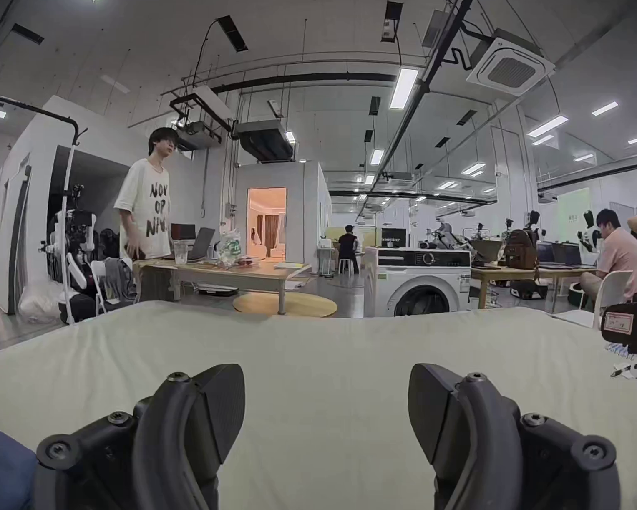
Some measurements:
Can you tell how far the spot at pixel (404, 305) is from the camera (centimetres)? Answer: 128.3 cm
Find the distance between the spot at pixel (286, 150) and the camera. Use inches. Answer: 225.7 in
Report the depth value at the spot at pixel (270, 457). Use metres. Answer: 0.244 m
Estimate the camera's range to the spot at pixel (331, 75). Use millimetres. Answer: 3244 mm
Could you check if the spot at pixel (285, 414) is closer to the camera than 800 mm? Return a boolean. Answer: true
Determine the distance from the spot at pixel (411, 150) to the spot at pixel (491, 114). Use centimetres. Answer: 331.8 cm
